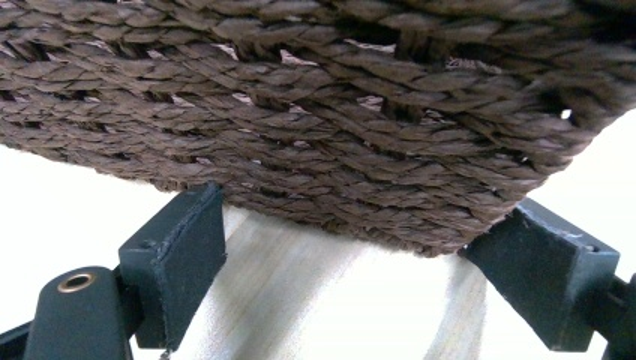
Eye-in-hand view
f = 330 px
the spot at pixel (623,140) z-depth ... 12.5cm
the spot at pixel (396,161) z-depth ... 6.7cm
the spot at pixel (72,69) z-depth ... 7.3cm
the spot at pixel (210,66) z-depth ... 6.2cm
